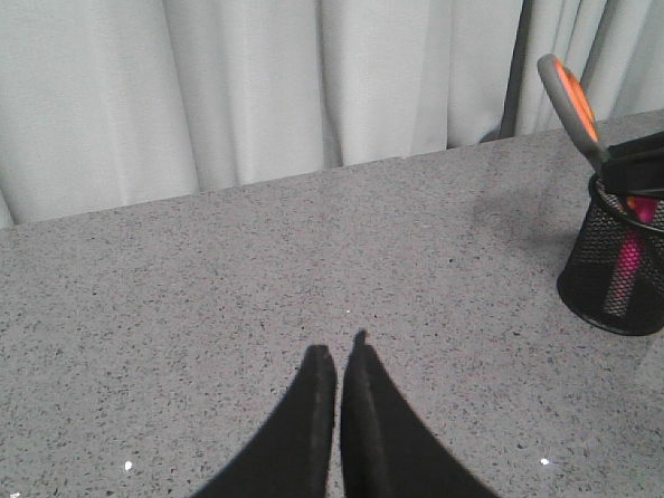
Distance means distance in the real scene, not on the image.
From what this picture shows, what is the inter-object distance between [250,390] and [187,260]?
140mm

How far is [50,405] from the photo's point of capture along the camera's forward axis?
341mm

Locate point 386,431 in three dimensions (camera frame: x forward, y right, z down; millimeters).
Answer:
(80, 8, 26)

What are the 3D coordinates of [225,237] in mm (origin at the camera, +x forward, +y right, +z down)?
(475, -92, -10)

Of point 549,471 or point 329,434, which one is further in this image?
point 549,471

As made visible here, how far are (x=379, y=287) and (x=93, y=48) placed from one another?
286mm

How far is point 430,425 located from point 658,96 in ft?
2.10

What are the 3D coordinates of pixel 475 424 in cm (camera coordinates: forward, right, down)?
(34.0, 8.7, 10.7)

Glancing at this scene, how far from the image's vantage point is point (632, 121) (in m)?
0.68

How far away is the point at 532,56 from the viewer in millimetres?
624

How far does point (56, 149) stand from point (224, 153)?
0.15m

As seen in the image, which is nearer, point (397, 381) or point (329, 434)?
point (329, 434)

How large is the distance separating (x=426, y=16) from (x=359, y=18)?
6.3 cm

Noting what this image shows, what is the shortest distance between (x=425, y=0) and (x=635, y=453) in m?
0.39

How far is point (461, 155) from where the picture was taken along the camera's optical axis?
60.8 cm

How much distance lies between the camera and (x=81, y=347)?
37.7 cm

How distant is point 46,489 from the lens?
0.989 ft

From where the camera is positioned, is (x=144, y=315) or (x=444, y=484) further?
(x=144, y=315)

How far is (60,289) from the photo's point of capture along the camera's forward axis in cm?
41.8

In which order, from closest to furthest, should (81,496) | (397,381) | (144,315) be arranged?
(81,496), (397,381), (144,315)

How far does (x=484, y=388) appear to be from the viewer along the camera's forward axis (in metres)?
0.36

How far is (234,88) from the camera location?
492 millimetres

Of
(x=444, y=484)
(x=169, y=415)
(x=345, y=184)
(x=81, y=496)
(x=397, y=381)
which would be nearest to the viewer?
(x=444, y=484)
